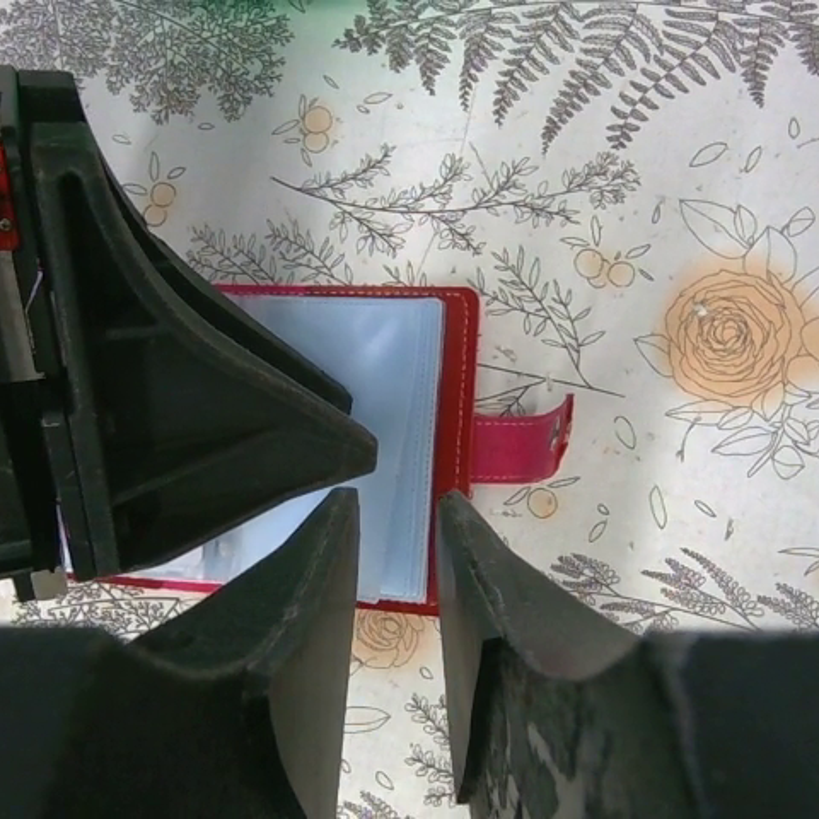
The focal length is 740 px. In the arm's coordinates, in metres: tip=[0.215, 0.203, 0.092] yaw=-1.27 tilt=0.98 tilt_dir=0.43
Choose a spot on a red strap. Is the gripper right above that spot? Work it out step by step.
Red strap: at (521, 444)
Spot straight below the gripper: (451, 500)
Gap right in the picture ≈ 0.023 m
Gap up in the picture ≈ 0.017 m
Picture right, in the arm's axes = (cos(yaw), sin(yaw)) = (cos(-1.27), sin(-1.27)) = (0.296, -0.955)
Picture up, in the arm's axes = (-sin(yaw), cos(yaw)) = (0.955, 0.296)
Move = gap right · picture right + gap up · picture up = 0.023 · (0.296, -0.955) + 0.017 · (0.955, 0.296) = (0.023, -0.017) m
Goal = tip + move = (0.215, 0.203) + (0.023, -0.017) = (0.238, 0.186) m
Length of the move = √(0.023² + (-0.017)²) = 0.029 m
Lined up (within 0.02 m)? 0.029 ≥ 0.02, so no
